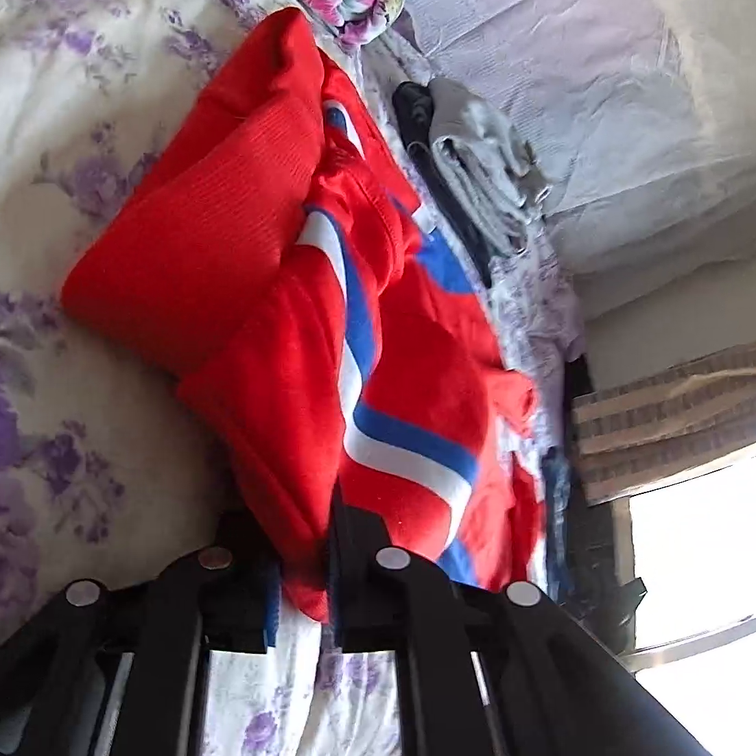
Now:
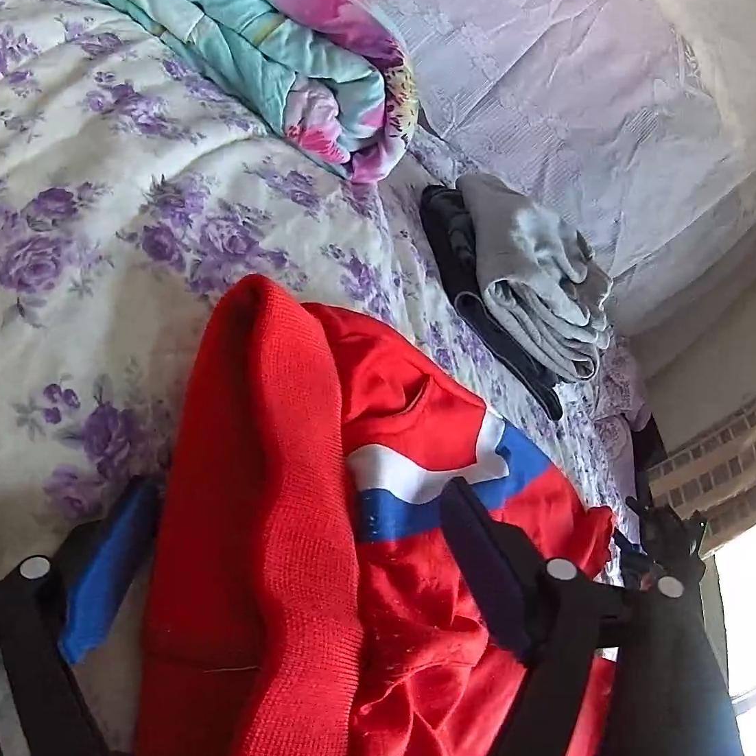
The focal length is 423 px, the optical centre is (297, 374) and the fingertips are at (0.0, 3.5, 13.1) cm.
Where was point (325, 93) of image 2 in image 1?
out of view
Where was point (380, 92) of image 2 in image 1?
out of view
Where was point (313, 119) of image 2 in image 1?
out of view
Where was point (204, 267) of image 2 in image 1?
[247, 20]
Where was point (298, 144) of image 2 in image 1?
[308, 4]
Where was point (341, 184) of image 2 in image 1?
[334, 37]
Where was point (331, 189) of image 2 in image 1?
[326, 34]
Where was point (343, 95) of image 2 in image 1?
out of view
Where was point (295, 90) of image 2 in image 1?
out of view
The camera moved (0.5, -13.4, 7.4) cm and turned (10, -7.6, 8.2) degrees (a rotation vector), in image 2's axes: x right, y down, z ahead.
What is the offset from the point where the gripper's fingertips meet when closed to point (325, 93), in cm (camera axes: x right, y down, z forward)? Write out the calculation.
Match in image 1: out of view, so can't triangulate
Estimated depth: about 24.7 cm
Right of the camera: about 1.9 cm
Down from the camera: about -19.6 cm
From the fingertips = (right, down, depth) - fingertips = (1.9, -19.6, 24.7) - (0.0, 3.5, 13.1) = (1.9, -23.1, 11.6) cm
Between the fingers? no
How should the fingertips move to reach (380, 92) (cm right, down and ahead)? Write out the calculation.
Match in image 1: out of view, so can't triangulate
Estimated depth: about 24.3 cm
Right of the camera: about 5.8 cm
Down from the camera: about -19.7 cm
From the fingertips = (right, down, depth) - fingertips = (5.8, -19.7, 24.3) - (0.0, 3.5, 13.1) = (5.8, -23.2, 11.2) cm
Between the fingers? no
